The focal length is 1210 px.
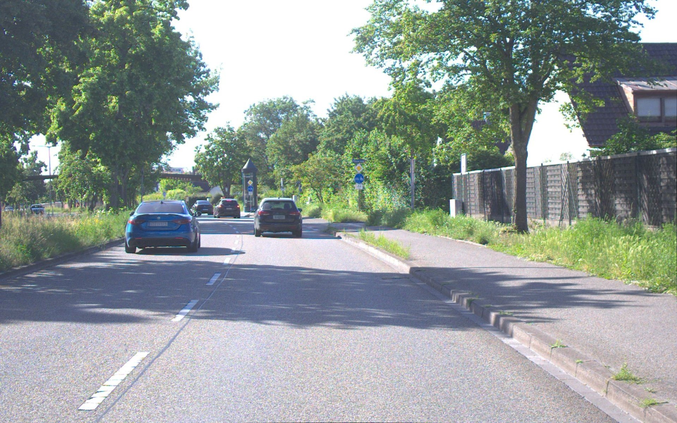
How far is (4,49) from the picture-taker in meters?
23.2

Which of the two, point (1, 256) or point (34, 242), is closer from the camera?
point (1, 256)

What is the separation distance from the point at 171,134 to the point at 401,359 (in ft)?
218

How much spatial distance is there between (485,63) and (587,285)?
12813 millimetres

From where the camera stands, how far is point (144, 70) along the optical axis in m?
58.3

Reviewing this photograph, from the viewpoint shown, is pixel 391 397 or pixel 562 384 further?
pixel 562 384

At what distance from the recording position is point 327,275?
2330cm

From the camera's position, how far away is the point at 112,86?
186 ft

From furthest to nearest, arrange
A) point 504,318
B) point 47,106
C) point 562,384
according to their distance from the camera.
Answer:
point 47,106, point 504,318, point 562,384

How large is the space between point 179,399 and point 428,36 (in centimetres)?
2138

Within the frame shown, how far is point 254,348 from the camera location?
12.1 meters

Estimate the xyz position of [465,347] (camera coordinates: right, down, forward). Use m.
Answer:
(1.33, 1.43, 12.37)

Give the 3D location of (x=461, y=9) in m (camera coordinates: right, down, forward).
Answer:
(3.21, -5.03, 30.93)

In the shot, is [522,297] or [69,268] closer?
[522,297]

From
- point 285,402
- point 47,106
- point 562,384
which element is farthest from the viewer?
point 47,106

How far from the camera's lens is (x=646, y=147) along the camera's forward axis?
3300 cm

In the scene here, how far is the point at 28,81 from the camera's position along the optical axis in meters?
27.2

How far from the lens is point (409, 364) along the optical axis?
36.2 feet

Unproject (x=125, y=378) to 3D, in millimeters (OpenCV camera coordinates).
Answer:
(-1753, 1413, 10032)

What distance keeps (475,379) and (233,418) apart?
263 centimetres

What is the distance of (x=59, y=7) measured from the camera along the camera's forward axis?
990 inches

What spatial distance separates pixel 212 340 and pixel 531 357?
340 centimetres

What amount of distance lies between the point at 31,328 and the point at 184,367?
3.89 meters
